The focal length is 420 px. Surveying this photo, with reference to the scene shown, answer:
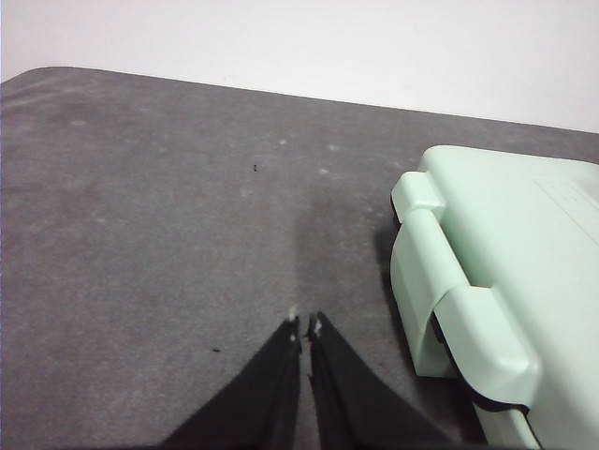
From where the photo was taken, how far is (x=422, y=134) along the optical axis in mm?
616

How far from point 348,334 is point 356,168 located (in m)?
0.255

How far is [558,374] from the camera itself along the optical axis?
0.536ft

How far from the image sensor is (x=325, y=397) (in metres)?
0.096

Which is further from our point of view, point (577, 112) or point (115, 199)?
point (577, 112)

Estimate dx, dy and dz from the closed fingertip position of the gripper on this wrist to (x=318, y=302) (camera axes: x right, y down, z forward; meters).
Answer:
(0.008, 0.025, 0.177)

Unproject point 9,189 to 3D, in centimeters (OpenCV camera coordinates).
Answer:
(-25.4, -3.1, 36.5)

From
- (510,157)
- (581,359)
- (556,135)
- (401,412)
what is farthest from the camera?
(556,135)

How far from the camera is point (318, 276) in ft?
1.064

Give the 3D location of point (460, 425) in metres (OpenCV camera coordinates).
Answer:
(0.084, 0.109, 0.234)

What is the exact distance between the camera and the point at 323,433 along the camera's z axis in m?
0.106

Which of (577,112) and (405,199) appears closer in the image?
(405,199)

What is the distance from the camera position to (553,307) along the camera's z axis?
18.8 cm

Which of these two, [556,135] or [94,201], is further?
[556,135]

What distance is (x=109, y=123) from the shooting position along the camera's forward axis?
506 mm

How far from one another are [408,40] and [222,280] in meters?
0.520

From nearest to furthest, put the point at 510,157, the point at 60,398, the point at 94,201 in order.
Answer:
1. the point at 60,398
2. the point at 510,157
3. the point at 94,201

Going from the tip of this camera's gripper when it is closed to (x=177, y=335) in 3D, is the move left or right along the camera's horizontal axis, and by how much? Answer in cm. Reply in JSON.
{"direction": "left", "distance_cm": 8.0}

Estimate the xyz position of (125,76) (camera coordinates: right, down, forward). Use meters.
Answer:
(-0.282, -0.233, 0.667)

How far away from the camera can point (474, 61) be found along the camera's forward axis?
67.3 centimetres

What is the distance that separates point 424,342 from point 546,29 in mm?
623

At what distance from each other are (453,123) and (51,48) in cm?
62.6

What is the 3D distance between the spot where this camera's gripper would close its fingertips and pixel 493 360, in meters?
0.095

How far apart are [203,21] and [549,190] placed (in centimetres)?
53.7

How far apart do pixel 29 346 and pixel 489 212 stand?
10.91 inches

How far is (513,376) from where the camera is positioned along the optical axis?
0.172 m

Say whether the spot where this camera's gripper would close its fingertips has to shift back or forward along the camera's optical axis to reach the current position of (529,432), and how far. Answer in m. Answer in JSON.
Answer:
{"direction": "forward", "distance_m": 0.051}
